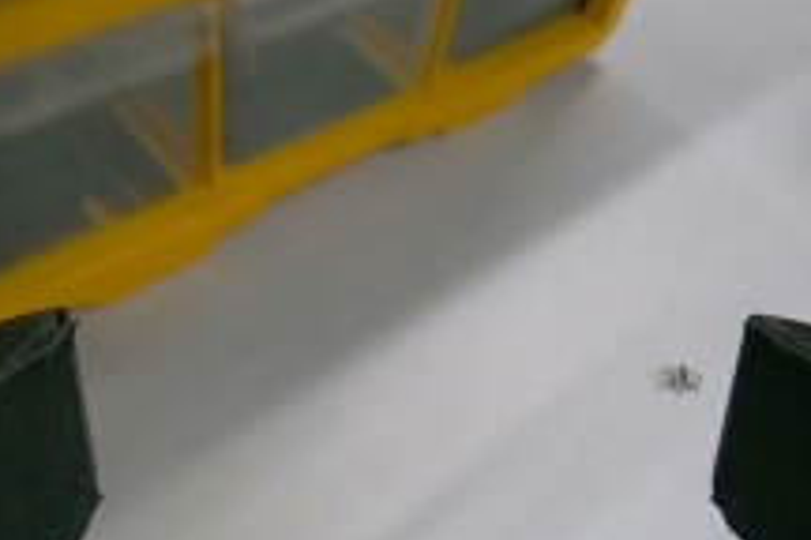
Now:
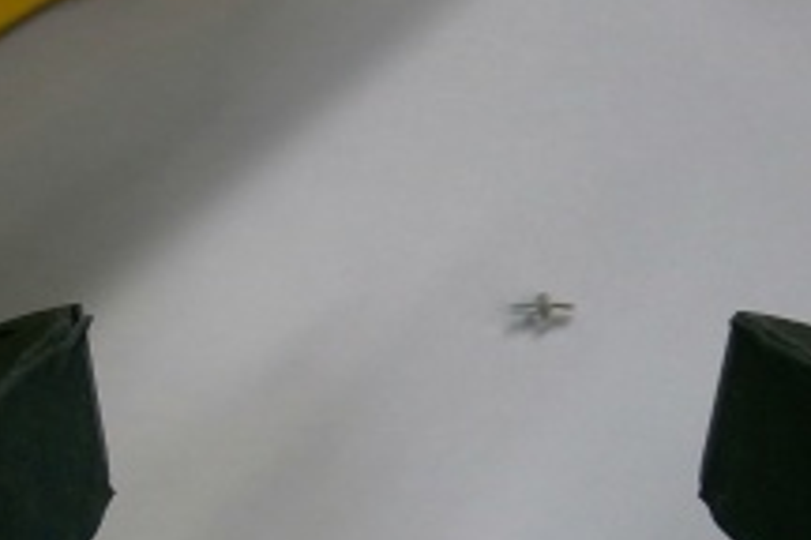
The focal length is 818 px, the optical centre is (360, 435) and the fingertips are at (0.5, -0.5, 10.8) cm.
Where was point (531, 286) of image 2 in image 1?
[676, 359]
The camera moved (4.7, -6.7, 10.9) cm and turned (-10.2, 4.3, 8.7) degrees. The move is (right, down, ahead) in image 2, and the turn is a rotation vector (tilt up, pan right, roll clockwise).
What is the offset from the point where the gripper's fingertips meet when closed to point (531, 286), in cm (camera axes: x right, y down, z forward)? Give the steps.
Same point in image 1: (676, 359)
Lens distortion: small
With the camera's turn undone = (676, 359) rotated by (10.2, -4.3, -8.7) degrees = (592, 169)
Disparity in y = 169 - 286 = -117 px
Pixels from centre = 169 - 435 = -266 px
Depth = (focal length * move down - pixels from centre * move ahead) / disparity = (818 * (-6.7) - (-266) * 10.9) / (-117) = (-5480.6 - (-2899.4)) / (-117) = -2581.2 / (-117) = 22.1 cm
Right of the camera = (x - centre x) * depth / focal length = (531 - 360) * 22.1 / 818 = 4.6 cm
Down from the camera = (y - centre y) * depth / focal length = (286 - 435) * 22.1 / 818 = -4.0 cm
Offset = (right, down, depth) - fingertips = (4.6, -4.0, 22.1) - (0.5, -0.5, 10.8) = (4.1, -3.5, 11.3) cm
Would the fingertips close on that exact spot? no
